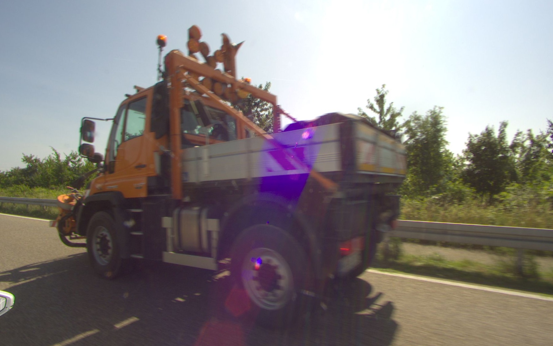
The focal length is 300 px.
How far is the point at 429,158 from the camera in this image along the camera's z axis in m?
12.1

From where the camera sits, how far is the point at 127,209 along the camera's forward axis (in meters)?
4.40

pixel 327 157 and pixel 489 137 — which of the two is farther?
pixel 489 137

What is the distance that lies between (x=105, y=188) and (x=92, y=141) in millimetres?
743

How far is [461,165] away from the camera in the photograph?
14.5 m

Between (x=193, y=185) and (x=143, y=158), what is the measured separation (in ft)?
3.66

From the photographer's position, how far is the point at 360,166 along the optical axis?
2.47 m

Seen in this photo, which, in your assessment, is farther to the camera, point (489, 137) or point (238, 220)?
point (489, 137)

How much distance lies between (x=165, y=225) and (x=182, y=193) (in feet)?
1.82

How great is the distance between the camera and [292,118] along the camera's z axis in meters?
5.39

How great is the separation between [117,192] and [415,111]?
1203 centimetres

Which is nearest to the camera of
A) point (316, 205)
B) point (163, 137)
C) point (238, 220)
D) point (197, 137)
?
point (316, 205)

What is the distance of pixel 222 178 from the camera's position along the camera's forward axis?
3.35 m

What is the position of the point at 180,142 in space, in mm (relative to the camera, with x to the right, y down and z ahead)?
(-1174, -356, 3685)

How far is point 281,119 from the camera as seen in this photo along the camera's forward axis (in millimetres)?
5550

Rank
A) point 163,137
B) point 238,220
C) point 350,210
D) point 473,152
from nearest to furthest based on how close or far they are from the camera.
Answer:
point 350,210, point 238,220, point 163,137, point 473,152

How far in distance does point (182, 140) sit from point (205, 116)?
0.69 m

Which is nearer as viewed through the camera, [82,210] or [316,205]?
[316,205]

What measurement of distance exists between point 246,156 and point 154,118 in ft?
5.91

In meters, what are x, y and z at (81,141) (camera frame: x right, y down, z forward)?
(-2.98, -0.46, 4.63)

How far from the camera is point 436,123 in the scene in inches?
482

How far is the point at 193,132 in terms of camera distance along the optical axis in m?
4.63

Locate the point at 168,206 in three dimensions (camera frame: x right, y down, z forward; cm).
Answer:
(-143, 42, 396)
